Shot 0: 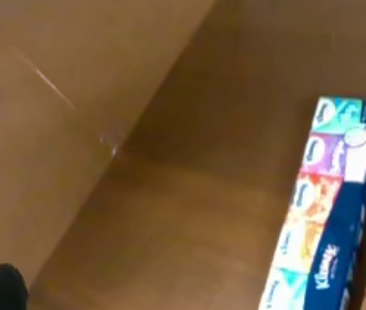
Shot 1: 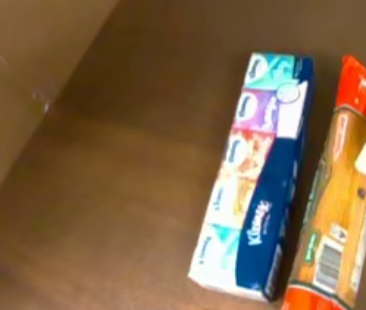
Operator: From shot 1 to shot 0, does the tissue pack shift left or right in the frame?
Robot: right
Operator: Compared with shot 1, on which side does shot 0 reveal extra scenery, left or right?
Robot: left
